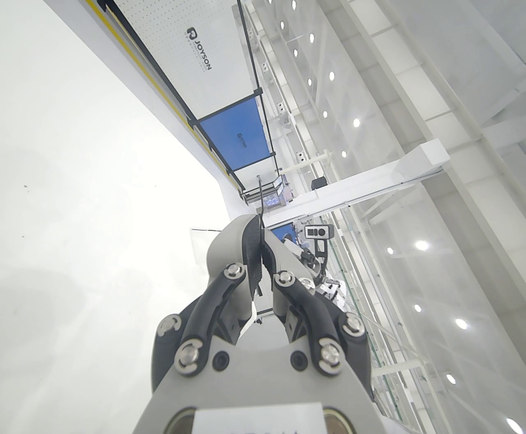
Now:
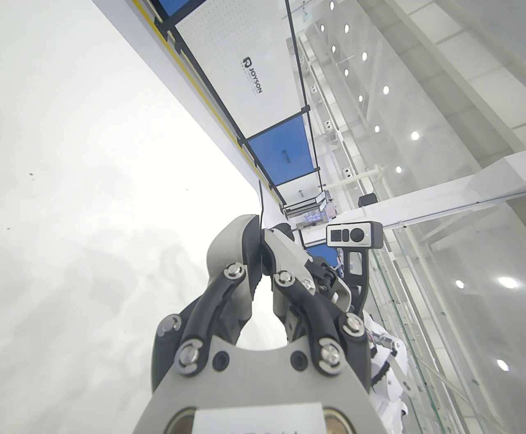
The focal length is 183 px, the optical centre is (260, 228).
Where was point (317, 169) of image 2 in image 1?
[273, 154]
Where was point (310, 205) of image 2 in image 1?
[268, 189]
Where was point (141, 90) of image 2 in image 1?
[93, 86]
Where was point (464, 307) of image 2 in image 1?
[394, 268]
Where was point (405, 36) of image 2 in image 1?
[348, 23]
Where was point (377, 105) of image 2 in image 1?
[325, 91]
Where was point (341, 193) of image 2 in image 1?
[296, 177]
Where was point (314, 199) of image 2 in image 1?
[272, 184]
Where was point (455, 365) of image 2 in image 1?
[390, 315]
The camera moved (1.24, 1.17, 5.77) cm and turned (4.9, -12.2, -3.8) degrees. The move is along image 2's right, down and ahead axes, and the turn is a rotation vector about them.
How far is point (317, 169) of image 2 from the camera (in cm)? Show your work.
Match in image 1: (273, 154)
Lens distortion: small
Without the rotation = (273, 154) rotated by (-4.9, 12.2, 3.8) degrees = (317, 171)
Shift in y = 171 − 169 = 2 px, too small to triangulate
Depth by eye ≈ 292.9 cm
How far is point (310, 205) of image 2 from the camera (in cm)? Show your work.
Match in image 1: (268, 189)
Lens distortion: small
Without the rotation = (268, 189) rotated by (-4.9, 12.2, 3.8) degrees = (310, 206)
Shift in y = 206 − 205 = 1 px, too small to triangulate
Depth by eye ≈ 349.6 cm
